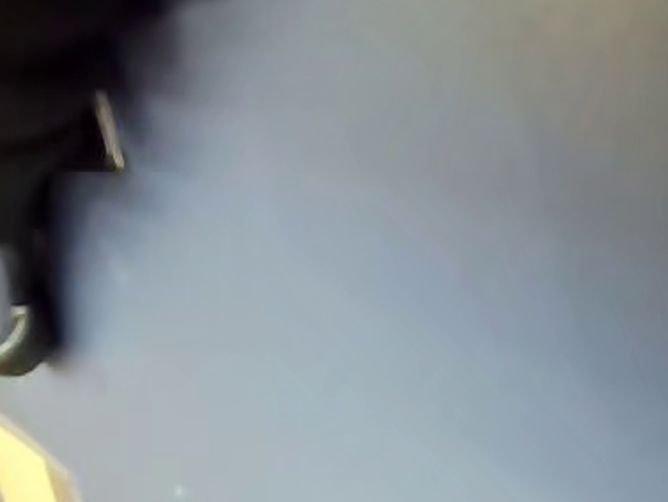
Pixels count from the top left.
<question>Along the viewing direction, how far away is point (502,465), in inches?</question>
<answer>I'd estimate 3.7 in.</answer>
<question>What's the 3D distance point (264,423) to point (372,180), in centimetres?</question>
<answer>That's roughly 7.1 cm.</answer>
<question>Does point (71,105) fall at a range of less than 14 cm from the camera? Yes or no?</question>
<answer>Yes</answer>
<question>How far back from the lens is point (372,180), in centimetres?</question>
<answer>Looks like 9.5 cm.</answer>
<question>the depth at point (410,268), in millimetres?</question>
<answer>95 mm from the camera.</answer>
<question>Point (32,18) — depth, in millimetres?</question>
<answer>Depth: 70 mm.</answer>
